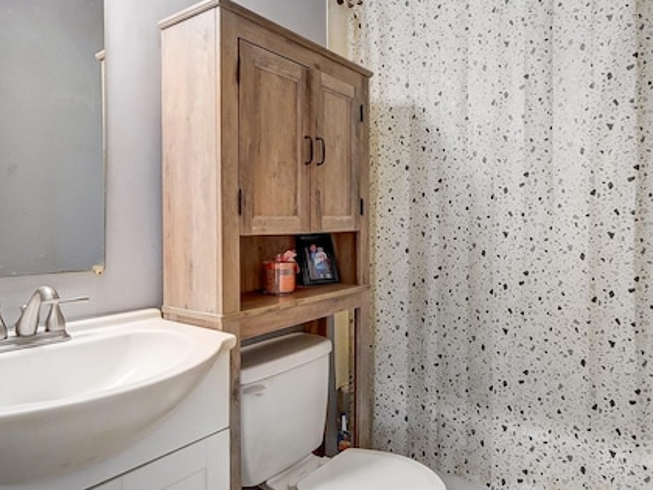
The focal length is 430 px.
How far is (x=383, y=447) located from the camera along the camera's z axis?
6.10 feet

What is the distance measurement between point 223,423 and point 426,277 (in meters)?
0.97

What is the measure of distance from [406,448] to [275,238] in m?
1.03

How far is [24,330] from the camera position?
0.99m

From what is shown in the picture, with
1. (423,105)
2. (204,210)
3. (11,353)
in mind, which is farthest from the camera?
(423,105)

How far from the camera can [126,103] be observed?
1229mm

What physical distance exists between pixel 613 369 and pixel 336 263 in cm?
104

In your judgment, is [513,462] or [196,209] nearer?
[196,209]

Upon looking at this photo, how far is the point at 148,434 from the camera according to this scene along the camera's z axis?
896mm

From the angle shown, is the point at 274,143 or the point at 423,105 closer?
the point at 274,143

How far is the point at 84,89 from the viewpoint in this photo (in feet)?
3.76

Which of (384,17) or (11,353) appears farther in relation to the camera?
(384,17)

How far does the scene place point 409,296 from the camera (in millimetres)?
1757

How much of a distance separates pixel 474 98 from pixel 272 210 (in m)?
0.90

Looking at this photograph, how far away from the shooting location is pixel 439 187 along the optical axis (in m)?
1.67

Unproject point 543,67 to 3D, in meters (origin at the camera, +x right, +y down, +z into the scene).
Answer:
(0.76, -0.62, 1.43)

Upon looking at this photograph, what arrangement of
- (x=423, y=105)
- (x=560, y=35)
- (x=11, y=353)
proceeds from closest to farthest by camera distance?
(x=11, y=353) < (x=560, y=35) < (x=423, y=105)

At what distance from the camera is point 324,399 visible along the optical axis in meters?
1.50

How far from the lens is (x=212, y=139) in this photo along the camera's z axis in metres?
1.12

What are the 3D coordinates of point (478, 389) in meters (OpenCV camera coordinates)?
(0.58, 0.55, 1.62)

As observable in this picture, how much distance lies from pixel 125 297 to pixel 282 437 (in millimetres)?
622

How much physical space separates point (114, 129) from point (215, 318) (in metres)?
0.59

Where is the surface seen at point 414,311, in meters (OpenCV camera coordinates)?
(0.37, 0.27, 1.75)
